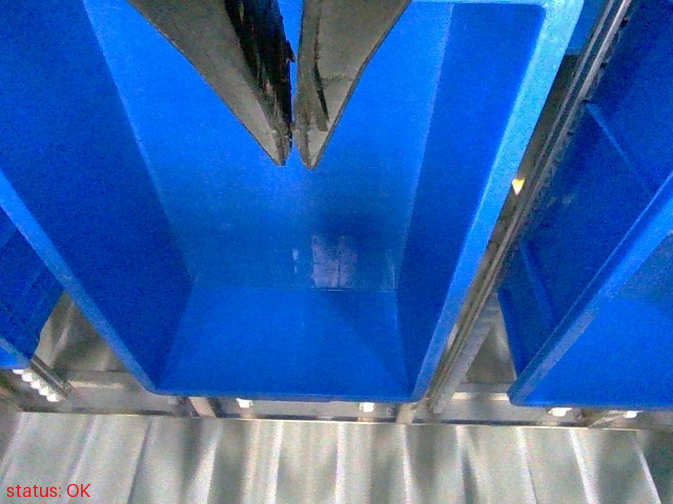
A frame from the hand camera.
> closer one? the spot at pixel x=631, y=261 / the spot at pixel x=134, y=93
spot at pixel x=631, y=261
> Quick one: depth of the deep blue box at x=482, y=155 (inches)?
11.7
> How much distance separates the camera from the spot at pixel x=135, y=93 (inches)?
16.4
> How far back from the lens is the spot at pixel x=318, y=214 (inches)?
21.3
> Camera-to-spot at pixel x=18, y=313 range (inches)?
20.4
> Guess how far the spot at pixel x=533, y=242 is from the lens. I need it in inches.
20.6
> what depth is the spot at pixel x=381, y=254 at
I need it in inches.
23.5
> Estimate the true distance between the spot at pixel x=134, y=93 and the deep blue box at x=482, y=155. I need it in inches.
13.4
